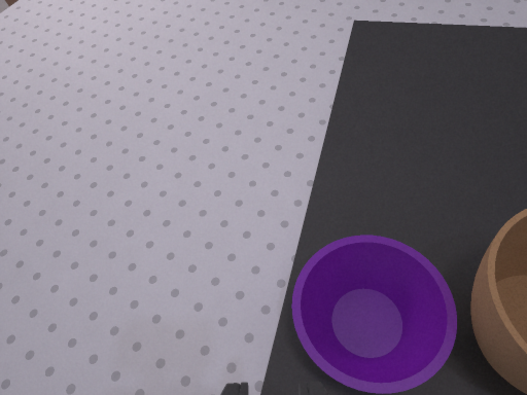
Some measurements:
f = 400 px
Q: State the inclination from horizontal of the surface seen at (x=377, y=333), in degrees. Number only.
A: 0
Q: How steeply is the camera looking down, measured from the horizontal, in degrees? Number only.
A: 56
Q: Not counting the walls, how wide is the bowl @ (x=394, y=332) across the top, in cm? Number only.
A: 7.8
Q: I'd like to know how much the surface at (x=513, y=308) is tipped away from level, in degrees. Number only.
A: 0
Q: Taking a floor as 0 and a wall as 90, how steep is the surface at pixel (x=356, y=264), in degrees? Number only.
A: 59
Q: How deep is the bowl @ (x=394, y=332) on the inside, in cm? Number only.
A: 3.1
